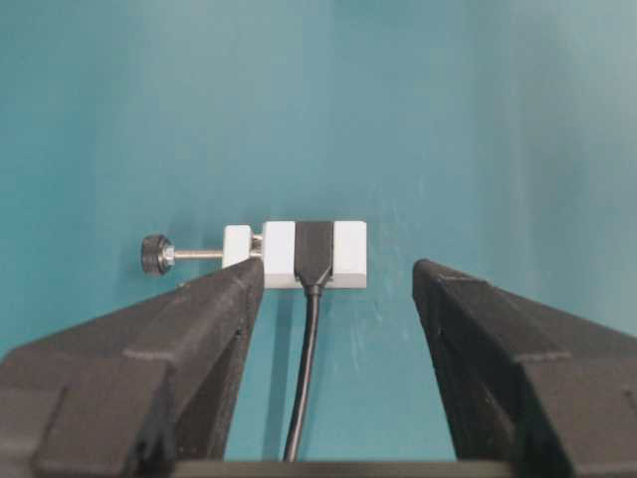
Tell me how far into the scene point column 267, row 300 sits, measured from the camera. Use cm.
29.7

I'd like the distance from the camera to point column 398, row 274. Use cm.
29.8

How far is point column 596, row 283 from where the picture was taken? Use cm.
29.1

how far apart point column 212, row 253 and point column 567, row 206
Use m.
0.171

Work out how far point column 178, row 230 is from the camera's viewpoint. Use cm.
31.2

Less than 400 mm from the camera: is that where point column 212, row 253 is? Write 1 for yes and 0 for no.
1

